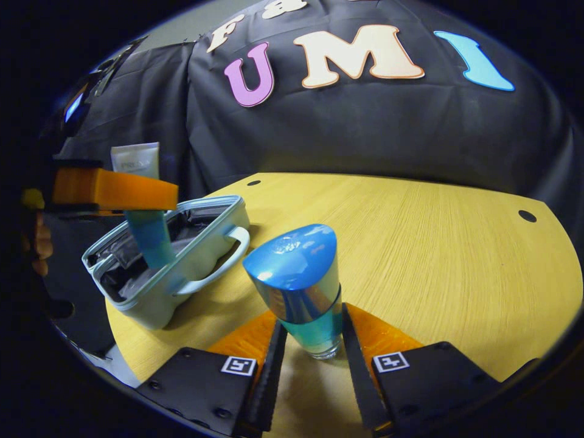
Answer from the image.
- Tell me the distance between the camera and the wooden table at pixel (440, 244). Use a full sentence.
- The photo places the wooden table at pixel (440, 244) at a depth of 224 millimetres.
- What's the distance from my viewpoint to point (255, 347)? Use a full sentence.
- Seen from the camera, point (255, 347) lies at a depth of 82 millimetres.
- Find the depth of the blue bottle at pixel (303, 286). Use a full sentence.
- Along the camera's viewing axis, the blue bottle at pixel (303, 286) is 67 millimetres out.
- I'd like to know the distance between the wooden table at pixel (440, 244) and the blue bottle at pixel (303, 286). Use a full sentence.
- The vector from the wooden table at pixel (440, 244) to the blue bottle at pixel (303, 286) has a length of 263 millimetres.
- Can you tell how far point (410, 174) is from the camera? Tell me briefly.
- Measured from the camera, point (410, 174) is 492 millimetres away.
